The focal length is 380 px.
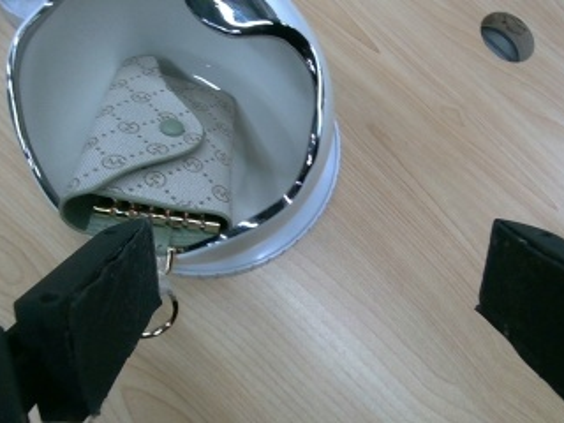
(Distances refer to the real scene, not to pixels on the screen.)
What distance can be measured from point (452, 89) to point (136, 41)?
225 mm

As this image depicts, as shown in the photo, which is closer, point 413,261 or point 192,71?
point 192,71

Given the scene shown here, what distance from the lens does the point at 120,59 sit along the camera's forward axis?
0.20 metres

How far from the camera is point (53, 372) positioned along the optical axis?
0.203 ft

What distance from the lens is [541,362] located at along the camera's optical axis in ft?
0.25

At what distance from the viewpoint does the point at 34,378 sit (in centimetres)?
6.2

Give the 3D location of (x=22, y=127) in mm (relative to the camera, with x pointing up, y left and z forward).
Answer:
(34, 105, 155)

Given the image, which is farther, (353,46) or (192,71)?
(353,46)

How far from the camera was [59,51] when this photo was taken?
17.1 centimetres

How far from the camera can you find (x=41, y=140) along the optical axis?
0.538ft

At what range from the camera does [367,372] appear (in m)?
0.23

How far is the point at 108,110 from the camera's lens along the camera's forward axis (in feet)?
0.55

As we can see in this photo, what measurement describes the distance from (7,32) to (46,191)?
0.528 ft

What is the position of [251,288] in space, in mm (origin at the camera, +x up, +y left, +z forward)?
(-45, 18, 227)

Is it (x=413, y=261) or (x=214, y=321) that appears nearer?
(x=214, y=321)

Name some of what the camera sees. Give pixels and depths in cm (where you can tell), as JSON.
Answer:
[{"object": "white bowl-shaped holder", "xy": [312, 187]}, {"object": "key pouch", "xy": [163, 163], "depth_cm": 15.7}, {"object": "dangling ring", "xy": [159, 318]}]

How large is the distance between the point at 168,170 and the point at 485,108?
0.823ft

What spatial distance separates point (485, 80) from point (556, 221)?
0.12 m
